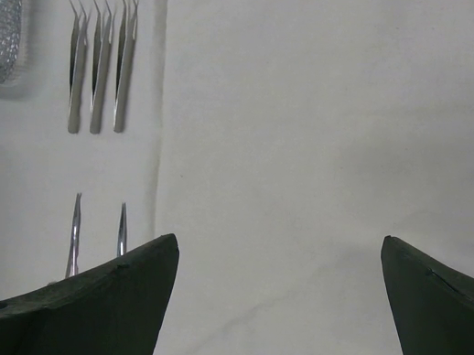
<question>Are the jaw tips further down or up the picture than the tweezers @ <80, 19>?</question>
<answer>In the picture, the jaw tips appear further down.</answer>
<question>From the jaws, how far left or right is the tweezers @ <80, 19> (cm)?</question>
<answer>For the tweezers @ <80, 19>: 19.2 cm to the left.</answer>
